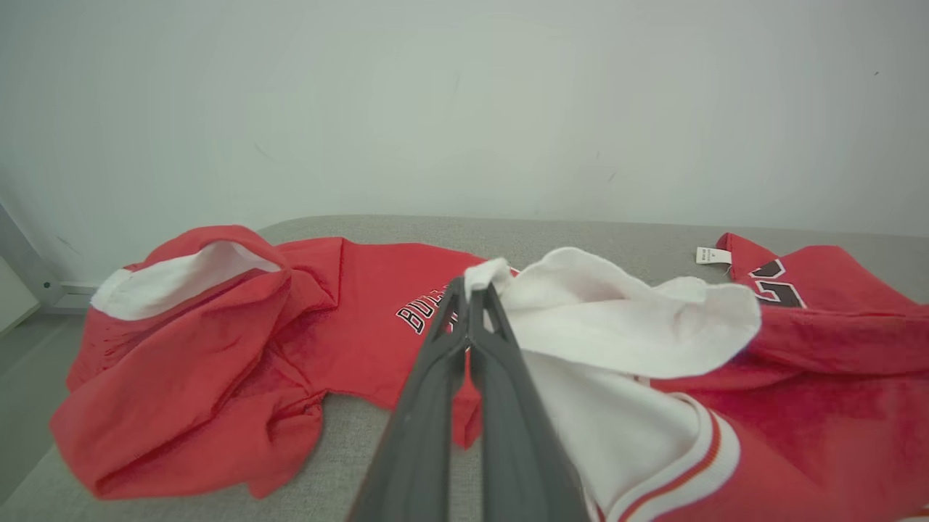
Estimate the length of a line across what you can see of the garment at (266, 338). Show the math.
Real size ~ 12.7 cm
Edges: (251, 492), (275, 247)
Size in the image = sqrt((275 - 251)**2 + (492 - 247)**2) = 246 px
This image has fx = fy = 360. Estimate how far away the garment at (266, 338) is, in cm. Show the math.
Distance = focal length * real size / size in the image = 360 * 12.7 / 246 = 18.6 cm
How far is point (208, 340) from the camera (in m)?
0.171
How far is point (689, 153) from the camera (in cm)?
55.1
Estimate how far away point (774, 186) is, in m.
0.579
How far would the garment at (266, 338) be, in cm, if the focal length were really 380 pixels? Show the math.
Distance = focal length * real size / size in the image = 380 * 12.7 / 246 = 19.6 cm
